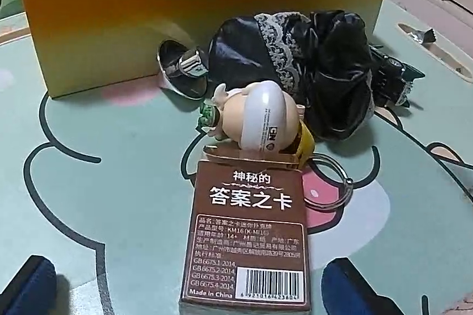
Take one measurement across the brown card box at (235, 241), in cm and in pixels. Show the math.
Real span ≈ 3.9 cm
Opposite edges: (187, 238), (308, 246)
Apparent span = √((308 − 187)² + (246 − 238)²) = 121 px
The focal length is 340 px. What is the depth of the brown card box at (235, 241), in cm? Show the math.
Depth = focal length × real span / apparent span = 340 × 3.9 / 121 = 11.0 cm
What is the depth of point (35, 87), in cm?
19.4
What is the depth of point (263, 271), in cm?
9.9
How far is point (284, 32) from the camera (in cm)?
13.5
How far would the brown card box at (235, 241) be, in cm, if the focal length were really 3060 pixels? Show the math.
Depth = focal length × real span / apparent span = 3060 × 3.9 / 121 = 98.6 cm
